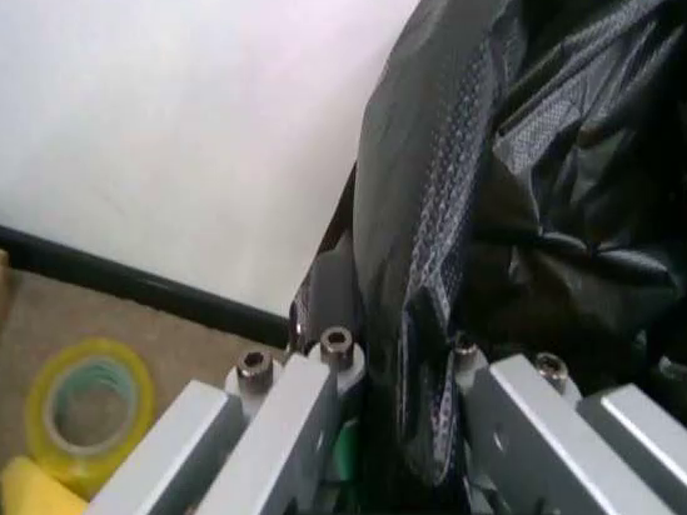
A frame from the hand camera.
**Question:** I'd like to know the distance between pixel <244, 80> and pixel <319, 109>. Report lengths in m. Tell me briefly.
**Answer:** approx 0.074 metres

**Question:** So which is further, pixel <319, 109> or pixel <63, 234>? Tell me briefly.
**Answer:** That's pixel <63, 234>.

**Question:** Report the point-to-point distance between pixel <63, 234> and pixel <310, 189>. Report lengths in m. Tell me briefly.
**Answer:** I get 0.307 metres.

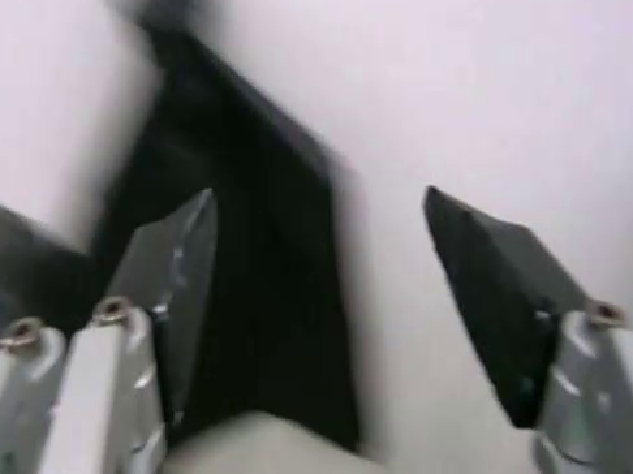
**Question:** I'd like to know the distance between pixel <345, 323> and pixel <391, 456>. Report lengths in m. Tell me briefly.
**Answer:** approx 0.204 metres

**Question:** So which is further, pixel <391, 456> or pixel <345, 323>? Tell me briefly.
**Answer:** That's pixel <391, 456>.

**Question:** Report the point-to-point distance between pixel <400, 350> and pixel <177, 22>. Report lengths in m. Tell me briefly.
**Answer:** I get 0.353 metres.

